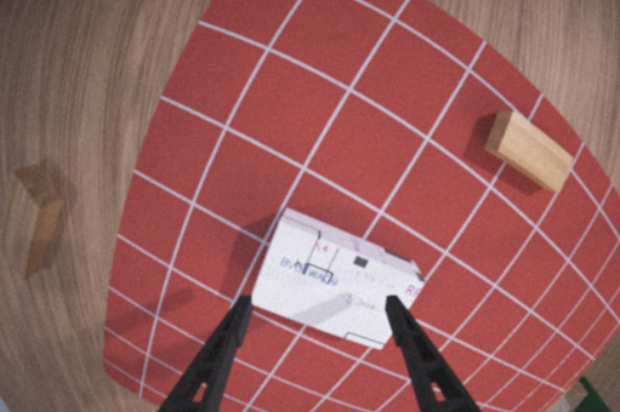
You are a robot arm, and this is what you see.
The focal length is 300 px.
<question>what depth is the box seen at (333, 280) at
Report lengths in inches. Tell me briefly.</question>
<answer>Roughly 5.8 inches from the viewpoint.</answer>
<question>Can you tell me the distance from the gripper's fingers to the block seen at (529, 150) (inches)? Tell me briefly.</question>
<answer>Roughly 5.4 inches.</answer>
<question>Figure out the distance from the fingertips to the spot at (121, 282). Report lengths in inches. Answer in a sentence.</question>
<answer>I estimate 6.2 inches.</answer>
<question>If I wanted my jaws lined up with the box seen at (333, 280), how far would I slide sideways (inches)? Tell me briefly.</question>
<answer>Maybe 0.3 inches right.</answer>
